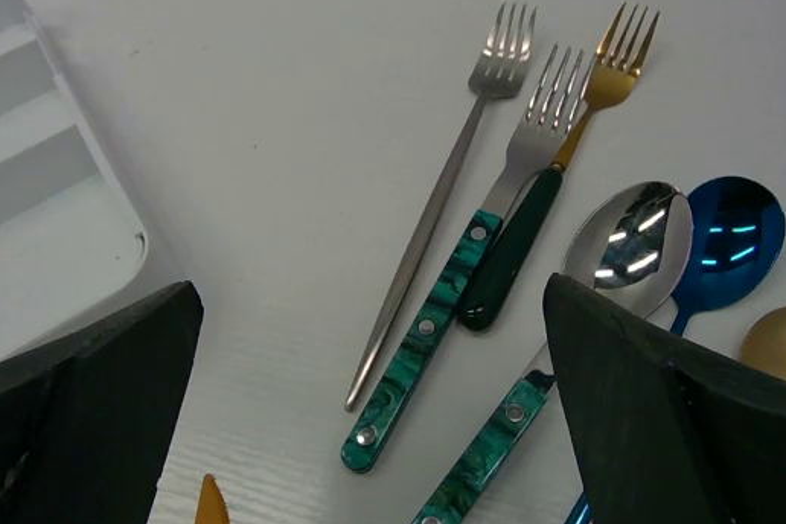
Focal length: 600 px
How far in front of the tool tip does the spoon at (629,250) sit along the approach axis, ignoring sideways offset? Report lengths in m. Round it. Something like 0.05 metres.
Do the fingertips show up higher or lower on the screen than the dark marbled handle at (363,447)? The fingertips are higher in the camera image.
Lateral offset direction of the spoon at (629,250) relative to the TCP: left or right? Right, as far as I can tell.
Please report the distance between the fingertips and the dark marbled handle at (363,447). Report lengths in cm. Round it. 9 centimetres, roughly.
